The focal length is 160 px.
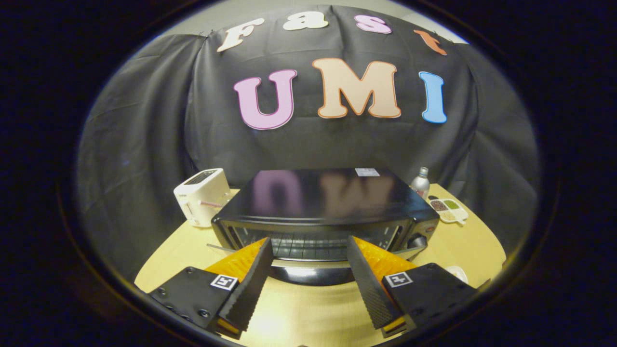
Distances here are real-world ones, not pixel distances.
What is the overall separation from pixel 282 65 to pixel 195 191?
62.9cm

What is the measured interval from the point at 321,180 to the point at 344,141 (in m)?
0.392

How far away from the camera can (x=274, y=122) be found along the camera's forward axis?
60.3cm

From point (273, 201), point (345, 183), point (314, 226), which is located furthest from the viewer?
point (345, 183)

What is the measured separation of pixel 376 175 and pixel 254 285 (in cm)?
28.8

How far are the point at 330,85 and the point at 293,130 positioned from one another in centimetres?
26.5

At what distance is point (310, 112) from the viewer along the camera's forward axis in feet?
1.868

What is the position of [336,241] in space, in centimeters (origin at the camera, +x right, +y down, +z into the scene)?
(5.3, 15.9, 32.6)

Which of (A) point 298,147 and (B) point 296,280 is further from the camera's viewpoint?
(A) point 298,147

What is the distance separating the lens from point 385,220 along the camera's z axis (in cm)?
17.0

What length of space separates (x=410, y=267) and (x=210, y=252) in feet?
1.442

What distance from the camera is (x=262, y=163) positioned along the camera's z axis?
689 mm

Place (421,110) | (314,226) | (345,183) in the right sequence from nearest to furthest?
(314,226)
(345,183)
(421,110)

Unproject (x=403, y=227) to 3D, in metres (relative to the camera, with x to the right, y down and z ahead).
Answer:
(0.125, 0.074, 0.181)

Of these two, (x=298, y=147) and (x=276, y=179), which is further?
(x=298, y=147)

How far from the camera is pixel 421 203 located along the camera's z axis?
0.634 feet

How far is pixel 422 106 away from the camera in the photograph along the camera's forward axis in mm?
505

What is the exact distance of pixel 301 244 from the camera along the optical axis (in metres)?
0.327

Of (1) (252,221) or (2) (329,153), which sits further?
(2) (329,153)

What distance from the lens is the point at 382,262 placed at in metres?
0.089

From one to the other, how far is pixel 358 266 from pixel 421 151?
72.8 centimetres

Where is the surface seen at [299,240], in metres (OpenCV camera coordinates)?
(-0.030, 0.157, 0.332)

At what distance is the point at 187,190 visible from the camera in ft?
1.148
